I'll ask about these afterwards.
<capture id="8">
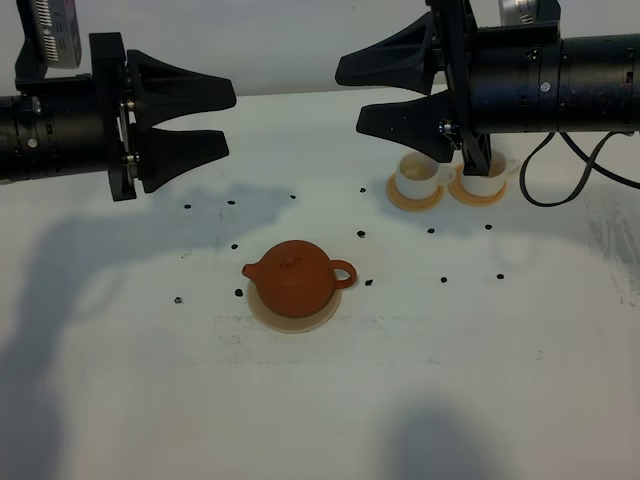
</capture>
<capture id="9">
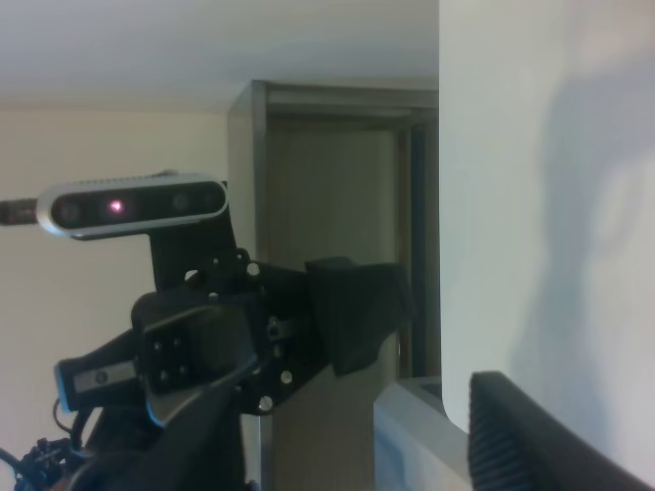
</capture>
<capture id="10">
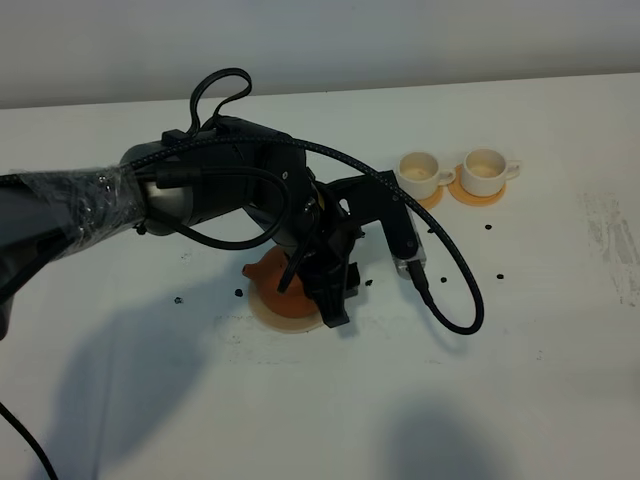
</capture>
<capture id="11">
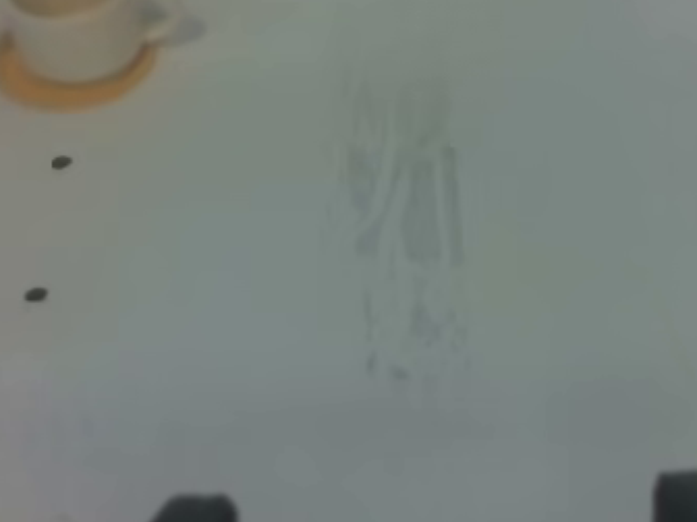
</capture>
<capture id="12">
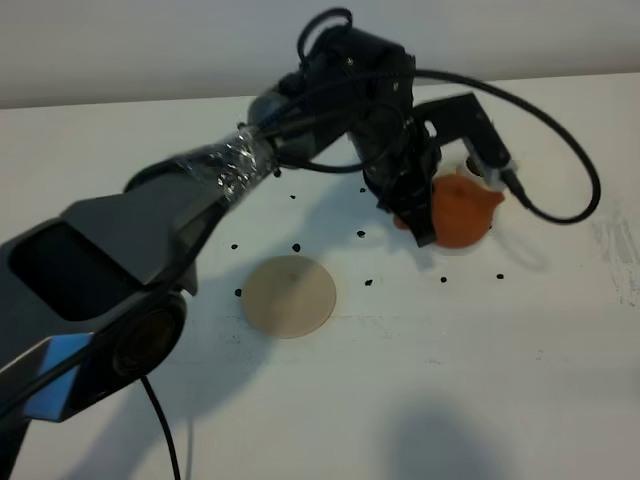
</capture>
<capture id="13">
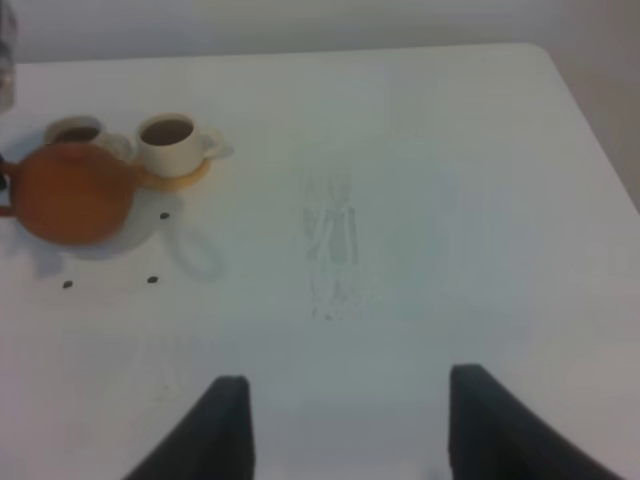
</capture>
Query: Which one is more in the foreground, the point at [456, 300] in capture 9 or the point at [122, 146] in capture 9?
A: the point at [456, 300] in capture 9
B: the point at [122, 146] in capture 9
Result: A
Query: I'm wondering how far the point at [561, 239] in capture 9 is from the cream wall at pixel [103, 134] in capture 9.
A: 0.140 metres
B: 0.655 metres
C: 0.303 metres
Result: B
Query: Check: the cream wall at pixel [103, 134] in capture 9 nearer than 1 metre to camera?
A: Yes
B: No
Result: A
